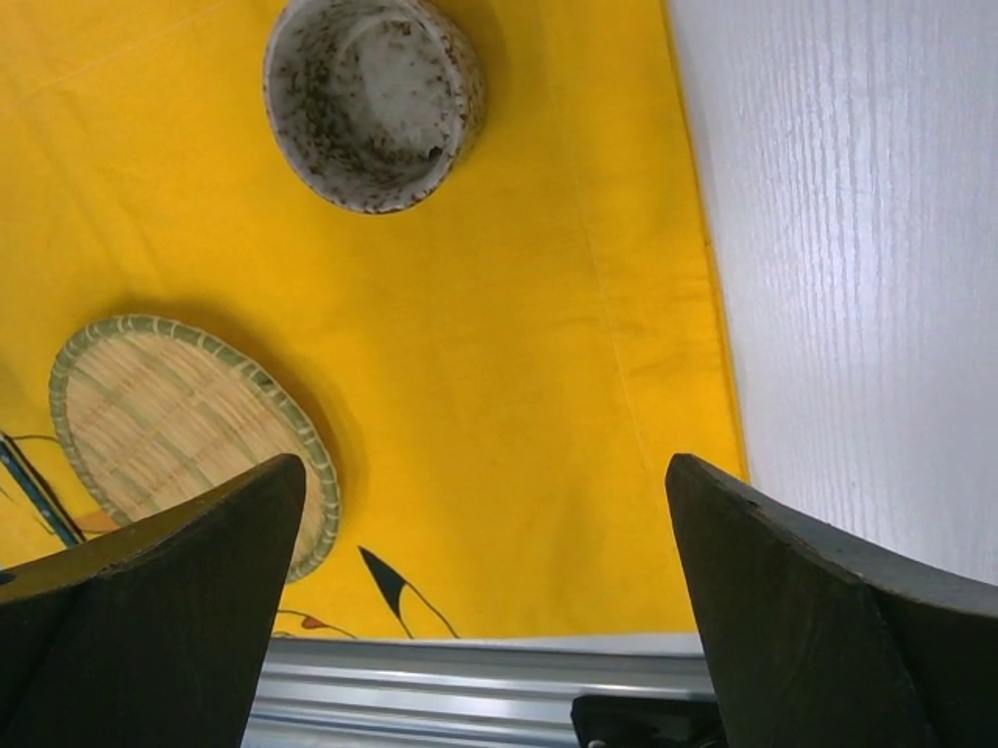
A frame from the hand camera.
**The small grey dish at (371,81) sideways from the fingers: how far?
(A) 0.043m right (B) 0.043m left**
B

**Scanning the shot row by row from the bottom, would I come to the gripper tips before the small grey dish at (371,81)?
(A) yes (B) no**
A

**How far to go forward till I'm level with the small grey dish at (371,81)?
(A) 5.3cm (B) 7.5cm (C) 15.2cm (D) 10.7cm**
C

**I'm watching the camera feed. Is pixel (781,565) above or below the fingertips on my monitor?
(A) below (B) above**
A

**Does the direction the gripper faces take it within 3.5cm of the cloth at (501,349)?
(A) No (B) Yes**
A

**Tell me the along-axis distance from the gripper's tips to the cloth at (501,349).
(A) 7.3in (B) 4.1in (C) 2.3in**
B

